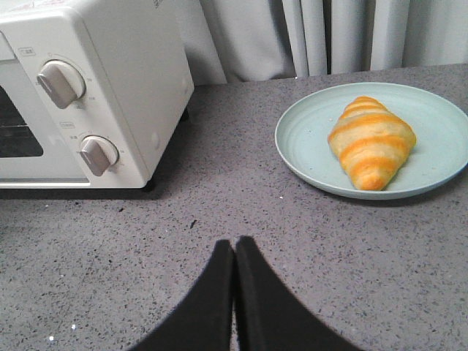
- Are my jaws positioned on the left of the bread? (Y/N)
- Y
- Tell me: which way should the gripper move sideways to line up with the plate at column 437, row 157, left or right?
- Right
